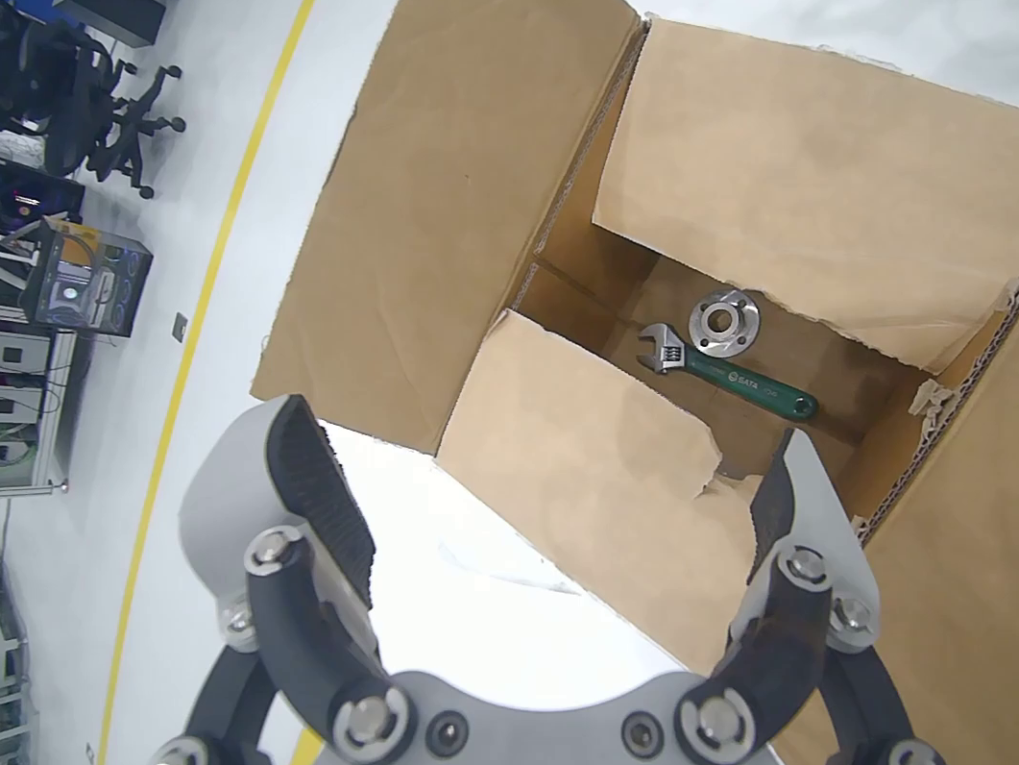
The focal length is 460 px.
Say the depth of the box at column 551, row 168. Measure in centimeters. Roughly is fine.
28cm
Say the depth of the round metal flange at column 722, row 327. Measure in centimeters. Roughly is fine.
38cm
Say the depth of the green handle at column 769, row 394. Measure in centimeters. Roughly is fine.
36cm
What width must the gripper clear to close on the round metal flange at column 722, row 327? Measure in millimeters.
57mm
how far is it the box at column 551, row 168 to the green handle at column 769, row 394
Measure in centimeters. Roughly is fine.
23cm
